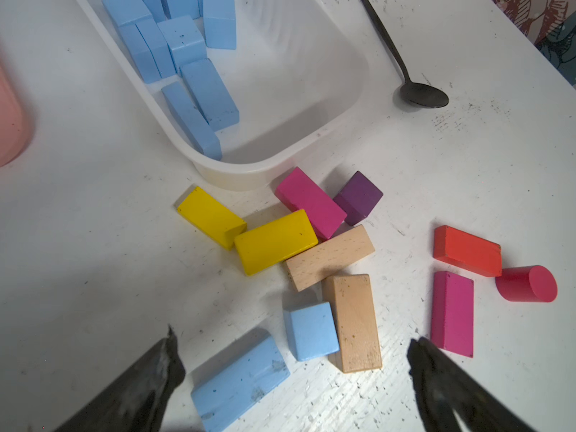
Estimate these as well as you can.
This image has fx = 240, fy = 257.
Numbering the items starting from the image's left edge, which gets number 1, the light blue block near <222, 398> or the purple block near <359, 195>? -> The light blue block
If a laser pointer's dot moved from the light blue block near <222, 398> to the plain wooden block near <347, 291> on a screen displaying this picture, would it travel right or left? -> Right
